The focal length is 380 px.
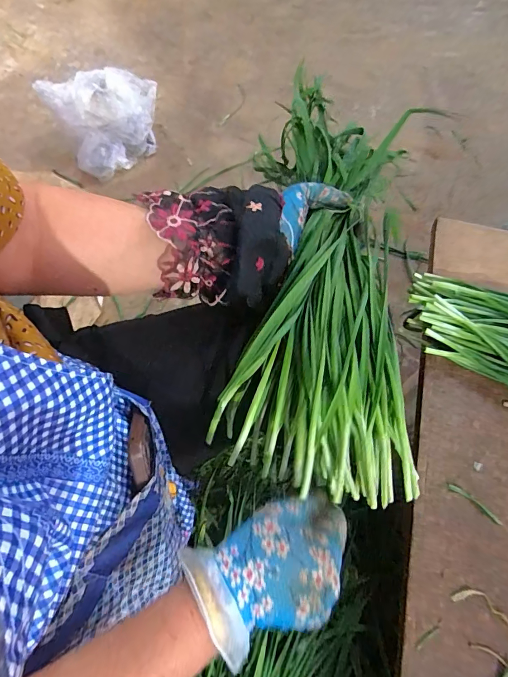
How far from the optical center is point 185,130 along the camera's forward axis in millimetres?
1074

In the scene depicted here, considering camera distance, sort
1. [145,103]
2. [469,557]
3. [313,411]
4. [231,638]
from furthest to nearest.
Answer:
[145,103], [469,557], [313,411], [231,638]

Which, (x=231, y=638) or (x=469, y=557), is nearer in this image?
(x=231, y=638)

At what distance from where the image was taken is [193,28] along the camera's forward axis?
1.23m

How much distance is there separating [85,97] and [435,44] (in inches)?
39.61

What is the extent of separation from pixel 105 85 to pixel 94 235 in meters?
0.88

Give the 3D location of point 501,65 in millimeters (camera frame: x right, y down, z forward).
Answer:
(692, -764, 1070)

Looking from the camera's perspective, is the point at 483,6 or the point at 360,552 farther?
the point at 483,6

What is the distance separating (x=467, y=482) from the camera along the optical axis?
0.39 metres

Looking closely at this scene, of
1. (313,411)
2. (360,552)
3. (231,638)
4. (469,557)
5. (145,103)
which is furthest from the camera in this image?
(145,103)

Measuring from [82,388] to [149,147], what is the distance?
40.01 inches

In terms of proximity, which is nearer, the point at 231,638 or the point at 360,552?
the point at 231,638

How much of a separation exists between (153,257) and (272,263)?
103 mm

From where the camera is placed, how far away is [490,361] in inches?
16.01

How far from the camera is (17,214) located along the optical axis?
27.6cm

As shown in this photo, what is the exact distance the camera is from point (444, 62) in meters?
1.10

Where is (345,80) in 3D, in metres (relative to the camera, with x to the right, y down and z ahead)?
(0.278, -0.787, 1.165)

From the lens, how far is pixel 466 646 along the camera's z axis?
337mm

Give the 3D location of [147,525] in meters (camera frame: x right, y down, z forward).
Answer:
(-0.090, 0.157, 0.321)

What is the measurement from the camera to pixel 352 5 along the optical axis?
49.29 inches

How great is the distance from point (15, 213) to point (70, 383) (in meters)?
0.15

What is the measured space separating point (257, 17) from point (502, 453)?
4.657ft

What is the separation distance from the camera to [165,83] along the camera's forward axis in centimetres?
116.7
